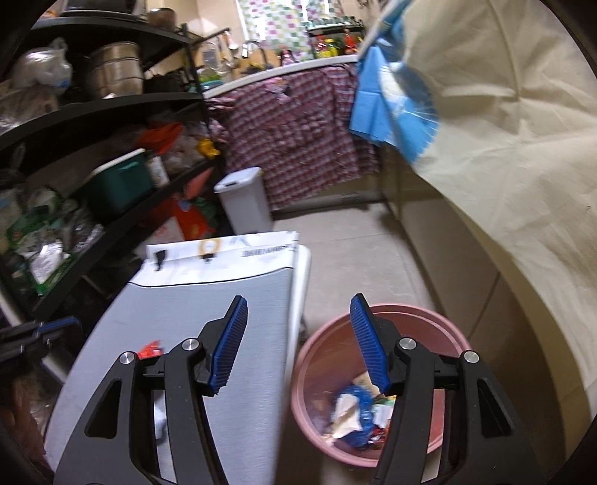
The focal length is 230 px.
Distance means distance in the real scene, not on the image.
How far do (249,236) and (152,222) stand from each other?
0.501 meters

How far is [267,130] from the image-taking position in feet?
3.449

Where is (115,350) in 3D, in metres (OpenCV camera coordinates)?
(-0.351, 0.203, 0.300)

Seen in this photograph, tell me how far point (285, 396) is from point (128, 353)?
208 millimetres

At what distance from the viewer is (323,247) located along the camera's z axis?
101.6 centimetres

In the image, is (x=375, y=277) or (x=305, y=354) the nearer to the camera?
(x=305, y=354)

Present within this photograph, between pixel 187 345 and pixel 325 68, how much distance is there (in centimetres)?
119.1

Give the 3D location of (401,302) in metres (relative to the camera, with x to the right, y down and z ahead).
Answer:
(0.329, 0.183, 0.665)

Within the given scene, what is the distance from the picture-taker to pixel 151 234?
2.256ft

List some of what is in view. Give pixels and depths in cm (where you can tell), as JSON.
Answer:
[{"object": "cream cloth", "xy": [504, 168]}, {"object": "pink bin", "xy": [321, 336], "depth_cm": 32.5}, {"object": "red wrapper", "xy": [149, 349], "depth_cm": 27.5}]

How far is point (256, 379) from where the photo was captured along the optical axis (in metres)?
0.234

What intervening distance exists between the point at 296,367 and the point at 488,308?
32.3 centimetres

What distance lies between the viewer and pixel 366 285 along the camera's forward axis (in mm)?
767

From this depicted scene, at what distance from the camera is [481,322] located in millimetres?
291

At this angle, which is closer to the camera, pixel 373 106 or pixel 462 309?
pixel 462 309

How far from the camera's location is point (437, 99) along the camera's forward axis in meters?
0.259

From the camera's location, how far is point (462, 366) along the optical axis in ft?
0.186

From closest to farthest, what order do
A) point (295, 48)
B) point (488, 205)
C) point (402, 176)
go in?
point (488, 205), point (402, 176), point (295, 48)
